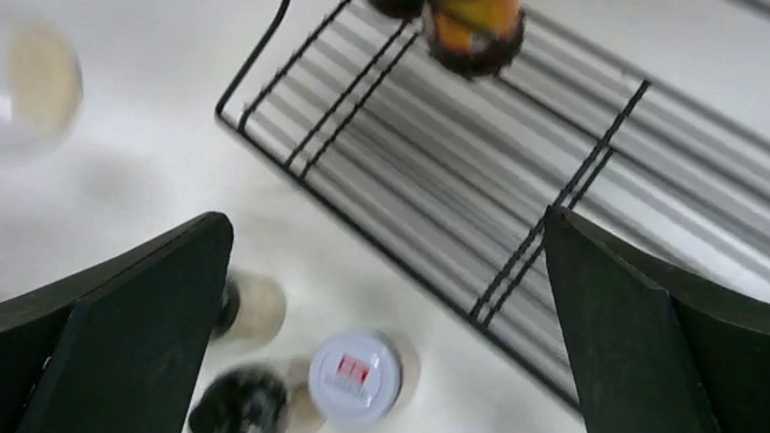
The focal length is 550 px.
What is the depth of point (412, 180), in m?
0.503
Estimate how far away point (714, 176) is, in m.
0.456
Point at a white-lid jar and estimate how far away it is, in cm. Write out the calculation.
Position in the image: (364, 374)
Opposite edges: (363, 331), (363, 426)
Span in pixels = 426 − 331 = 95 px
True span ≈ 6.0 cm
Distance from the camera = focal length × true span ÷ span in pixels = 550 × 6.0 ÷ 95 = 34.7 cm
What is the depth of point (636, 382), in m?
0.091
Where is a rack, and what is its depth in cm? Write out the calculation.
Position in the image: (440, 166)
Opposite edges: (448, 306), (595, 46)
Span in pixels = √((595 − 448)² + (306 − 46)²) = 299 px
True span ≈ 27.4 cm
Distance from the camera = focal length × true span ÷ span in pixels = 550 × 27.4 ÷ 299 = 50.4 cm
